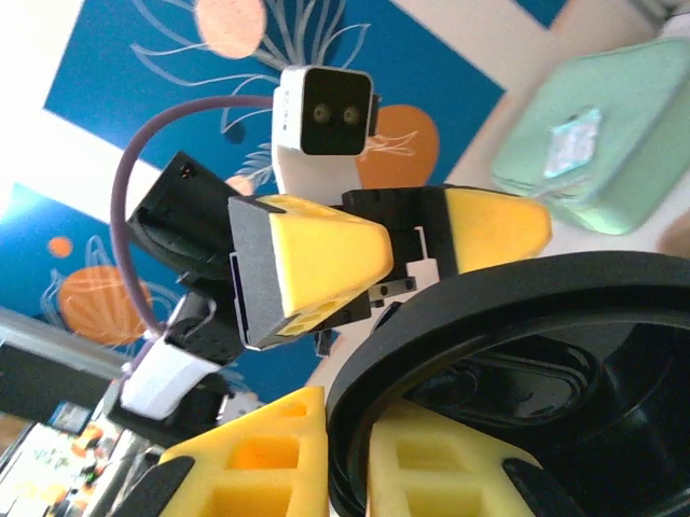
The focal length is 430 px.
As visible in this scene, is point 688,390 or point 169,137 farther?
point 169,137

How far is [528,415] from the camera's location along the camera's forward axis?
0.097 m

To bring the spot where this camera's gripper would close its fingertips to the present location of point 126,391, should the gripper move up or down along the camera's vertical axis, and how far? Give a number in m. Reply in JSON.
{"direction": "down", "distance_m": 0.108}

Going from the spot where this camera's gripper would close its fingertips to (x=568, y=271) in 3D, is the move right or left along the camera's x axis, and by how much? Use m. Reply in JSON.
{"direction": "right", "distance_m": 0.031}

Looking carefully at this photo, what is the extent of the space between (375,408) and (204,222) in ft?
0.673

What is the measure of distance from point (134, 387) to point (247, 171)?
39.6cm

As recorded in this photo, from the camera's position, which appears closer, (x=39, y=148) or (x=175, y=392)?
(x=175, y=392)

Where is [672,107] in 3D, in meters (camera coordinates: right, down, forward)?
(0.374, -0.172, 0.476)

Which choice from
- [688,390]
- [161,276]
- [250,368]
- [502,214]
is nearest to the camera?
[688,390]

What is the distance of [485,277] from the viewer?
0.066 m

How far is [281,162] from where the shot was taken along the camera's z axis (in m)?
0.221

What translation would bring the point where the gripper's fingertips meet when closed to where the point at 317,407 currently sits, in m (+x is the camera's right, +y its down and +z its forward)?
(-0.006, -0.005, -0.013)

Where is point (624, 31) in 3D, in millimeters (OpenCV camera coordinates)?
(478, -385, 711)

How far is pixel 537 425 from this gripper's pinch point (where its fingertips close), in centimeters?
4.5

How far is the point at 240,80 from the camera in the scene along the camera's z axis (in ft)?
2.142

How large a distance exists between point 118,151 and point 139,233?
49.3cm

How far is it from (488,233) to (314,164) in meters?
0.098

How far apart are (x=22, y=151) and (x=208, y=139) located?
282 mm

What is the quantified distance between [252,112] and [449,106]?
326 millimetres

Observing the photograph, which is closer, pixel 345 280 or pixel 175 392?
pixel 345 280

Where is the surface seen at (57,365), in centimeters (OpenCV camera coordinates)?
(-58.9, 22.1, 86.6)

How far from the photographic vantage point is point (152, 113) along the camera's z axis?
65.5cm

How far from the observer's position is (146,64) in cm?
62.7

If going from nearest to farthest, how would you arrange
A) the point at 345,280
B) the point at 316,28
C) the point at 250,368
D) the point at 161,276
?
the point at 345,280, the point at 316,28, the point at 161,276, the point at 250,368

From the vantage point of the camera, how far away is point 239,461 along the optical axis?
0.071 metres

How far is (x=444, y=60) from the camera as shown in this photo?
2.239 ft

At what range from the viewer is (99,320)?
77.0 cm
